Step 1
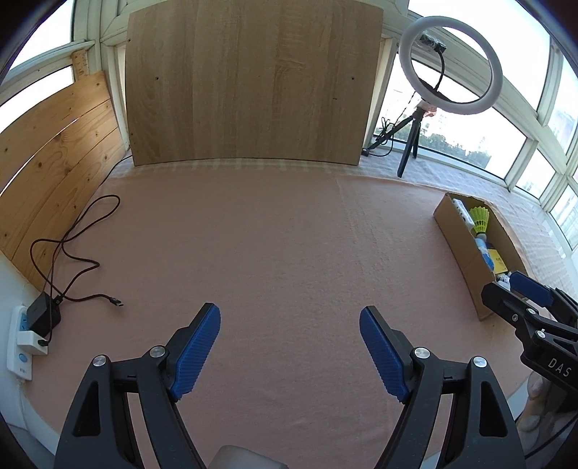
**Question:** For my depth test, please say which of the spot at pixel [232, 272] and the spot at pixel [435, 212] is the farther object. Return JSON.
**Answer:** {"answer": "spot at pixel [435, 212]"}

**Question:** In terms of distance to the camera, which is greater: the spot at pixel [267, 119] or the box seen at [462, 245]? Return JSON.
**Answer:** {"answer": "spot at pixel [267, 119]"}

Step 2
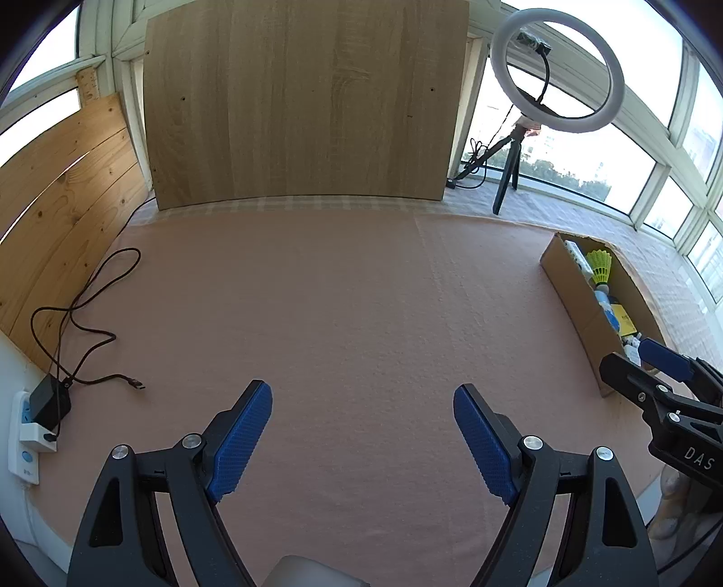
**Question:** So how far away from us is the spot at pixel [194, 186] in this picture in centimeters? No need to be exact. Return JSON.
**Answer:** {"answer_cm": 40}

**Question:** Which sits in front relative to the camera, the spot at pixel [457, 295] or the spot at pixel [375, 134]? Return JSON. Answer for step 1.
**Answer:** {"answer": "spot at pixel [457, 295]"}

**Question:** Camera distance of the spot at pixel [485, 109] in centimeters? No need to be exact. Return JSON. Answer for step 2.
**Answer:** {"answer_cm": 46}

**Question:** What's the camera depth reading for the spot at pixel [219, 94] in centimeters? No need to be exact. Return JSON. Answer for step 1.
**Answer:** {"answer_cm": 36}

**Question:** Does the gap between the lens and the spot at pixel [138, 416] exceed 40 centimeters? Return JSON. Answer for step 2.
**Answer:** {"answer": false}

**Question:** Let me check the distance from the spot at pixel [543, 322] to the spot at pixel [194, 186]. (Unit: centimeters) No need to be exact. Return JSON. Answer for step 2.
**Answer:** {"answer_cm": 61}

